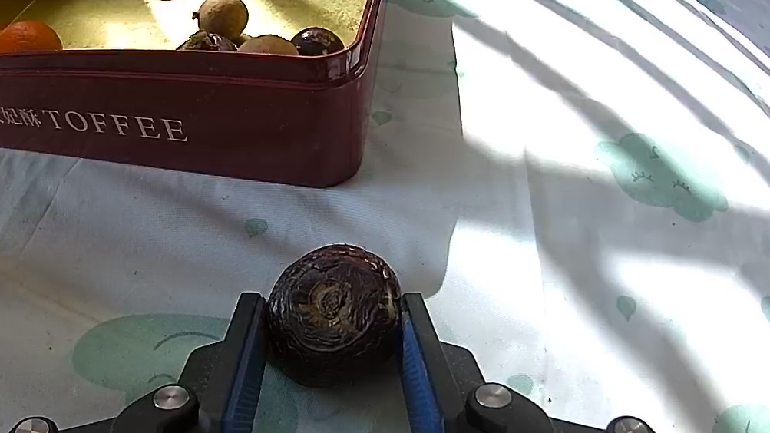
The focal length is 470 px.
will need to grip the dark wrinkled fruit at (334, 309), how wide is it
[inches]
1.2 inches
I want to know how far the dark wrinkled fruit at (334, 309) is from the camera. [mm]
108 millimetres
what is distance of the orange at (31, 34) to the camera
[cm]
16.5 centimetres
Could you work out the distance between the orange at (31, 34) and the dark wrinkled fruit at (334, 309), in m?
0.168 metres
